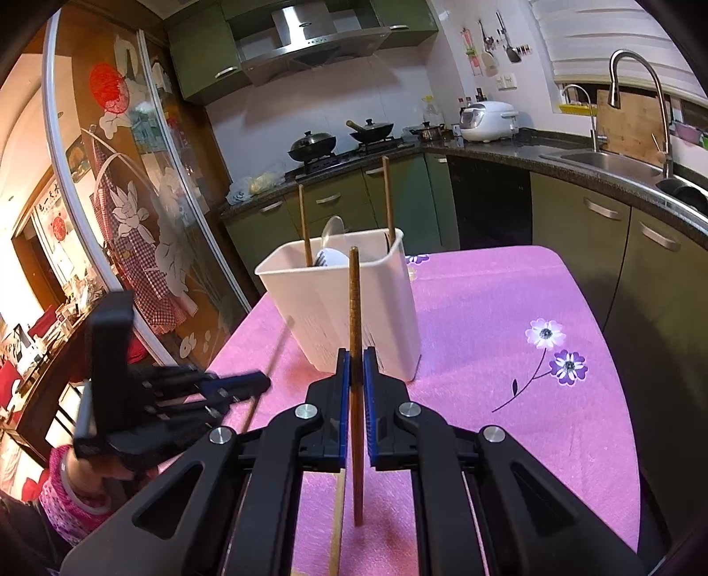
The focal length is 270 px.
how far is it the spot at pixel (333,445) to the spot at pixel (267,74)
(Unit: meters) 2.069m
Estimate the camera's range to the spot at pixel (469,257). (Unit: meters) 0.459m
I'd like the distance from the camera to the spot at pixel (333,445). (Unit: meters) 0.069m
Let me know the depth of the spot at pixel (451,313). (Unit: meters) 0.359m
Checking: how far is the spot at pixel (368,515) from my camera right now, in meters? 0.177m
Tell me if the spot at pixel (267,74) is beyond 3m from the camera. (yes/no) no
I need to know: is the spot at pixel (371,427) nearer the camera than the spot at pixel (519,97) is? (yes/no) yes
